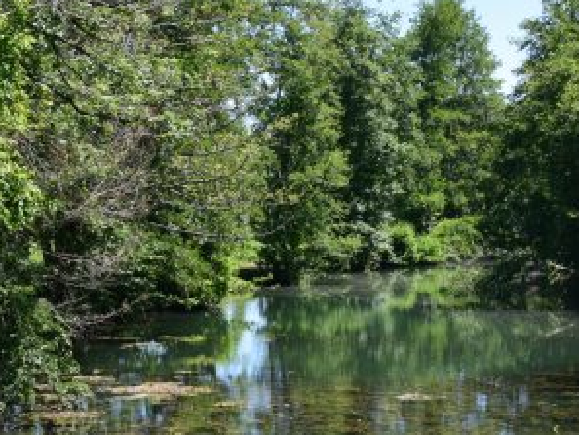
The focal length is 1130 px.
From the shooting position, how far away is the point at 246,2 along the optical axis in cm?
2958

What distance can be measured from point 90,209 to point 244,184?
788 cm

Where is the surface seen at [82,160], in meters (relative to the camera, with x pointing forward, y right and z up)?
(20.13, -3.59, 0.97)

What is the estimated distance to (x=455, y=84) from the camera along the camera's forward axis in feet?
253

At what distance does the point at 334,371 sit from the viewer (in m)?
24.1

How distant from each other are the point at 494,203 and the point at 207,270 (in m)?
13.7

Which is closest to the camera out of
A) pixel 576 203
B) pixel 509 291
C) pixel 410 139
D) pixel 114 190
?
pixel 114 190

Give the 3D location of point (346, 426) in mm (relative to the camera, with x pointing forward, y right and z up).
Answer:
(17522, 881, -3263)

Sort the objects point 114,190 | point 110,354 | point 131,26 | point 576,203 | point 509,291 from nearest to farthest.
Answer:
point 131,26 → point 114,190 → point 110,354 → point 576,203 → point 509,291

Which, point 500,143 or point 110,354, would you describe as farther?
point 500,143

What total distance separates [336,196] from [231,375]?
3548 centimetres

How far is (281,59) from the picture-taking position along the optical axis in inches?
1932

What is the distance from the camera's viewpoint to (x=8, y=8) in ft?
44.7

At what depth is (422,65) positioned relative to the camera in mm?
76973

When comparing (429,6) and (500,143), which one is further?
(429,6)

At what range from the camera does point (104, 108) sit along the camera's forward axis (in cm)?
1535

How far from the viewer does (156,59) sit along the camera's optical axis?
17.7 metres

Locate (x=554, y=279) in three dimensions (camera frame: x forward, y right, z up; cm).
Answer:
(3538, 841, -197)

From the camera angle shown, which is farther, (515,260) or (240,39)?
(515,260)

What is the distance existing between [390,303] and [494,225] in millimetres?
5256

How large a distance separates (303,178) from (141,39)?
94.6ft

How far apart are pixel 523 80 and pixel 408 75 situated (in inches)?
1158

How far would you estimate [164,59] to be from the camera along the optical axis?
17974 millimetres
